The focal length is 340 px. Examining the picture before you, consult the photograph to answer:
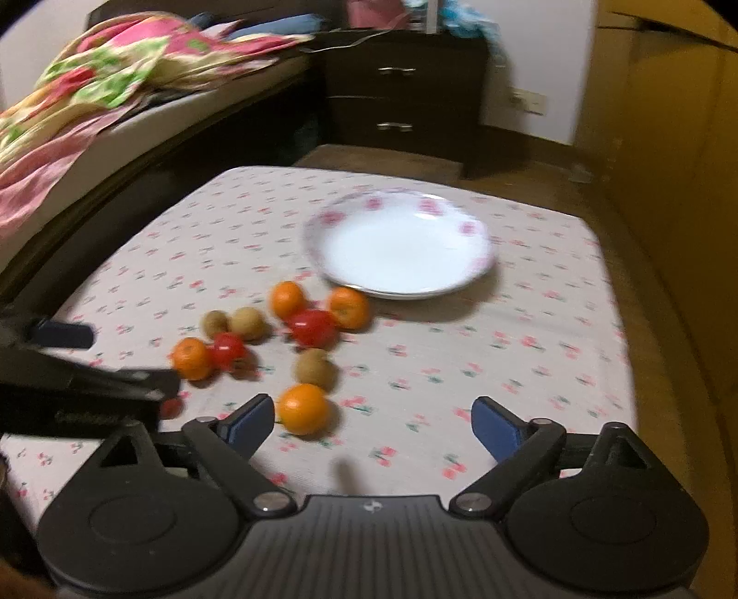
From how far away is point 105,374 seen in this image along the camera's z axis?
10.9 cm

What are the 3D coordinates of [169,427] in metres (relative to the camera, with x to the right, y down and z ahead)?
(-0.150, 0.080, 0.215)

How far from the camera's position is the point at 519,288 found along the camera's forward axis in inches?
12.56

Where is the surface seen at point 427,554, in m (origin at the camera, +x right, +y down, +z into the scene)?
(0.009, 0.037, 0.044)

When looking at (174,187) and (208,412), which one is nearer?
(208,412)

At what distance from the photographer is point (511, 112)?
1.18 metres

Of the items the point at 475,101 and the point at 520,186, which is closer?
the point at 475,101

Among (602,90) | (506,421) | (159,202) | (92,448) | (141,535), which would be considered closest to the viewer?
(141,535)

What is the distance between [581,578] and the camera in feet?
0.11

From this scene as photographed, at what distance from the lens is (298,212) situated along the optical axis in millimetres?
415

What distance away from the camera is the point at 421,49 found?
2.594ft

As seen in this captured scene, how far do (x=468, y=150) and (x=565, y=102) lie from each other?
0.62 metres

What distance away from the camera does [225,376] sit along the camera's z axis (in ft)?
0.82

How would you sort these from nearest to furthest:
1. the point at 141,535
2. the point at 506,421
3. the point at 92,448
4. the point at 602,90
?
the point at 141,535 → the point at 506,421 → the point at 92,448 → the point at 602,90

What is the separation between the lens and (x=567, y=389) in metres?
0.24

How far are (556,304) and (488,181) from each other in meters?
0.96

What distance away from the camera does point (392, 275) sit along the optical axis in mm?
322

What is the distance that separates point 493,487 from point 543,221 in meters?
0.43

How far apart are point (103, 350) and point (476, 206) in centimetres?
46.4

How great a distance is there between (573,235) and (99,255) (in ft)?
2.10

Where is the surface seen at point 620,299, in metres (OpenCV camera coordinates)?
(0.641, -0.054, 0.716)

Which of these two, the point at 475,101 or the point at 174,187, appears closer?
the point at 174,187

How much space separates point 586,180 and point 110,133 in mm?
1414
